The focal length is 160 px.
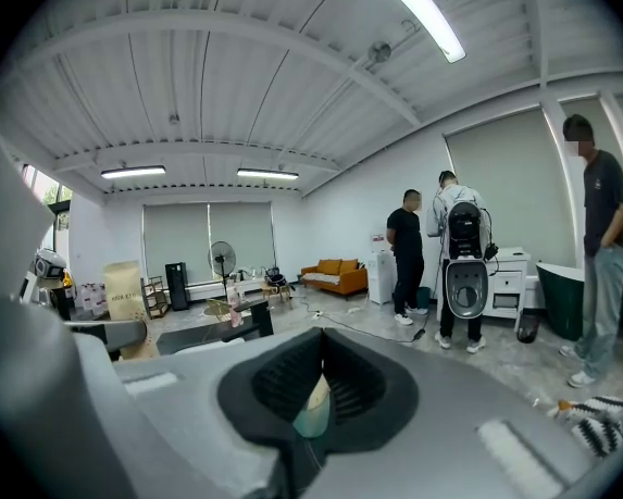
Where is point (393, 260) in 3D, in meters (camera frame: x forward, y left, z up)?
(2.654, -1.415, -0.194)

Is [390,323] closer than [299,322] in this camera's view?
Yes

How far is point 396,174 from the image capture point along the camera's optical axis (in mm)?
2588

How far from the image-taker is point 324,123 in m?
2.170

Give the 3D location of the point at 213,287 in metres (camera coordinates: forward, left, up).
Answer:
(3.832, 2.482, -0.960)

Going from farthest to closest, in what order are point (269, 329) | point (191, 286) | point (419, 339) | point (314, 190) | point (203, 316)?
point (314, 190)
point (191, 286)
point (203, 316)
point (419, 339)
point (269, 329)

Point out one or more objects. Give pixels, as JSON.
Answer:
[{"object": "green cup", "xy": [315, 413]}]

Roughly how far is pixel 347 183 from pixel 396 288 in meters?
2.684

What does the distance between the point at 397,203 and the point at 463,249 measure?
1.912 metres

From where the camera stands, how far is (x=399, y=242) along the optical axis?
6.137ft

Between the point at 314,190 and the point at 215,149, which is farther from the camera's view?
the point at 314,190

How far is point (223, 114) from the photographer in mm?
1693

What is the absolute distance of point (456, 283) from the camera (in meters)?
1.003

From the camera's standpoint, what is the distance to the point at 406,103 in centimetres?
159.6

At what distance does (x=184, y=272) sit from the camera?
3.419 m

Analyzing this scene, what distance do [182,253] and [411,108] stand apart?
5.607 m

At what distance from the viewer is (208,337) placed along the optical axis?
61.8 centimetres

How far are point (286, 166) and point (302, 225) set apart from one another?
212.2 centimetres
